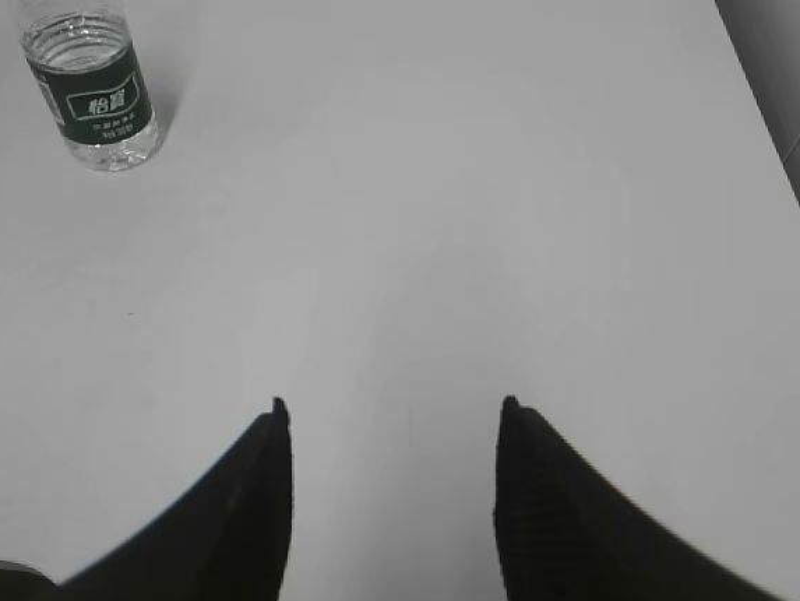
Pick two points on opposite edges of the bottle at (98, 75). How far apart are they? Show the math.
Actual size ≈ 5.6 cm
Endpoints: (42, 93), (138, 63)
Apparent size = sqrt((138 - 42)^2 + (93 - 63)^2) = 101 px
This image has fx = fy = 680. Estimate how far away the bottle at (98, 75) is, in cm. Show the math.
Depth = focal length * actual size / apparent size = 680 * 5.6 / 101 = 37.7 cm
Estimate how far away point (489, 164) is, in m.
0.48
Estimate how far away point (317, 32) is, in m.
0.56
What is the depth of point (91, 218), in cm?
42.9
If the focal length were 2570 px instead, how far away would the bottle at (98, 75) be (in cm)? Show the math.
Depth = focal length * actual size / apparent size = 2570 * 5.6 / 101 = 142.5 cm
